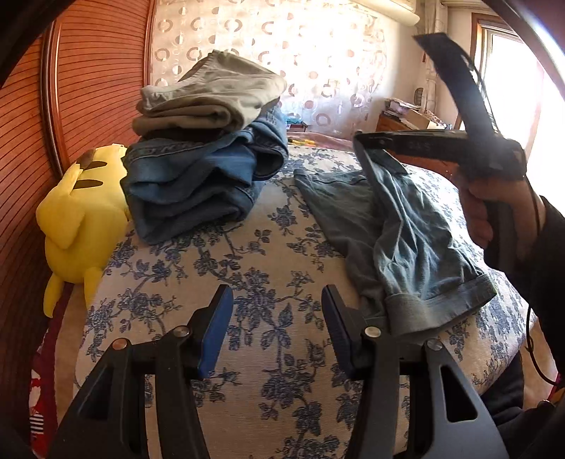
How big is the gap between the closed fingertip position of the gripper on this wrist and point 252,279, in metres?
0.047

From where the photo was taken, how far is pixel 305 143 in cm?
125.4

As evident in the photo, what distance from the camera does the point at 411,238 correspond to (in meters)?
0.187

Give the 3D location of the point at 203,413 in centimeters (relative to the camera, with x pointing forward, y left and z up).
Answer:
(9.3, 4.4, -10.4)

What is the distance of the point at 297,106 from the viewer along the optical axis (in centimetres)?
179.7

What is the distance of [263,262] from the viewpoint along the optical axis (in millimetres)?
187

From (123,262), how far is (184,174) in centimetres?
9.9

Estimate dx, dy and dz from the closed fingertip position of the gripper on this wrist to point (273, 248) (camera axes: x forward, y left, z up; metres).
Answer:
(0.071, 0.003, 0.025)

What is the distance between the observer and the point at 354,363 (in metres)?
0.064

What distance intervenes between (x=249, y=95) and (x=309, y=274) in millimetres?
166

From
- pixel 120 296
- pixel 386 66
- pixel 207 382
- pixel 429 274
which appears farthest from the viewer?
pixel 386 66

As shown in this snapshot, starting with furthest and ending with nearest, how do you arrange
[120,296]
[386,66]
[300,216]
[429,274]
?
[386,66]
[300,216]
[429,274]
[120,296]

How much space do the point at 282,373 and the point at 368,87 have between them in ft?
7.900

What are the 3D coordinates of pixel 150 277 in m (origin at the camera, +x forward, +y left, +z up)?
(0.159, 0.106, -0.033)

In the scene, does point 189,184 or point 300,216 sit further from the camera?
point 300,216

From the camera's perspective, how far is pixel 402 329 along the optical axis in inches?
4.65

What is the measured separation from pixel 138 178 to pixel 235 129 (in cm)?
8.9

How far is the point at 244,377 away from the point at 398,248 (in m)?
0.165

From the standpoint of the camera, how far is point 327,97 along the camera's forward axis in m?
1.747

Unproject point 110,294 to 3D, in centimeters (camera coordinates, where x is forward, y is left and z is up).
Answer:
(13.7, 13.8, -4.7)

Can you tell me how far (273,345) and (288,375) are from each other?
2.4 cm

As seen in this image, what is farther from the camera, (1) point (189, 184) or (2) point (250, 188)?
(2) point (250, 188)

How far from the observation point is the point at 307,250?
0.205 metres

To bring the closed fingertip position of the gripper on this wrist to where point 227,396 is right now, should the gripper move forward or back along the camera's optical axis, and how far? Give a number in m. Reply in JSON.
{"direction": "back", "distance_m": 0.026}

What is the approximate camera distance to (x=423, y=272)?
6.63 inches

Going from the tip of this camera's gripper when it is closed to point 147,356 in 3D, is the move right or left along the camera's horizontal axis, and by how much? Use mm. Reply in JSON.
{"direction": "left", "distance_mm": 49}
